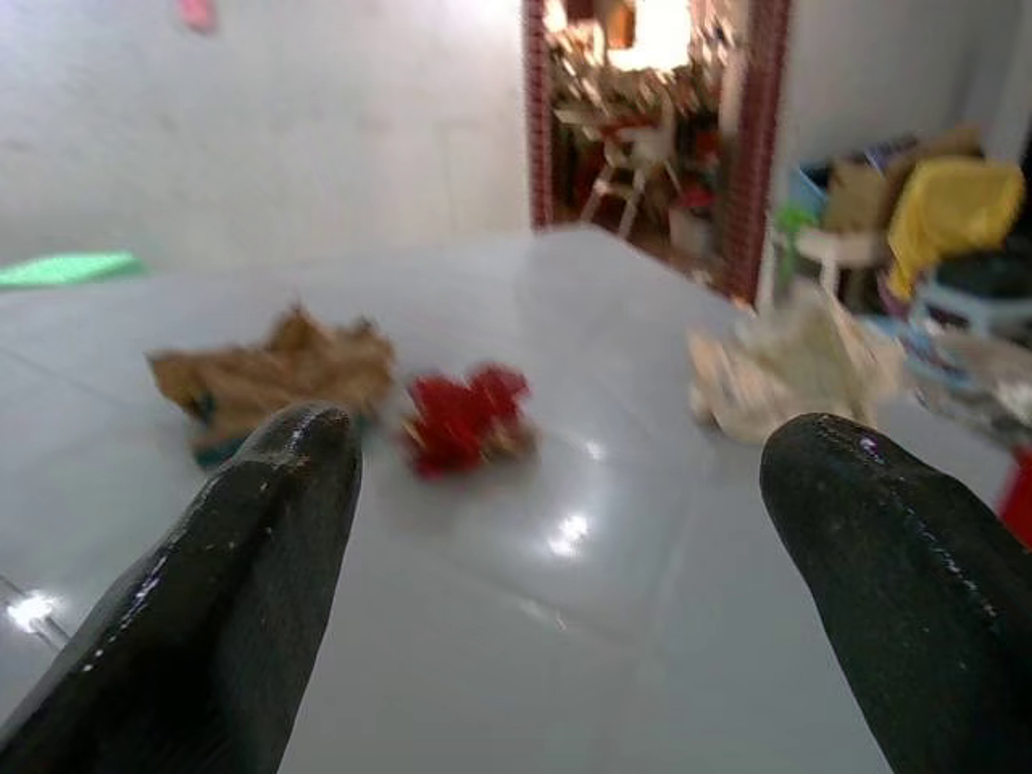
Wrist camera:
Query: How wide does the hand have to open to take the red wrapper at (465,416)?
[A] 66 millimeters [B] 98 millimeters [C] 146 millimeters [D] 44 millimeters
Result: [A]
Query: What's the distance from my viewpoint to the red wrapper at (465,416)?
[A] 331 millimeters [B] 634 millimeters [C] 1216 millimeters [D] 2331 millimeters
Result: [A]
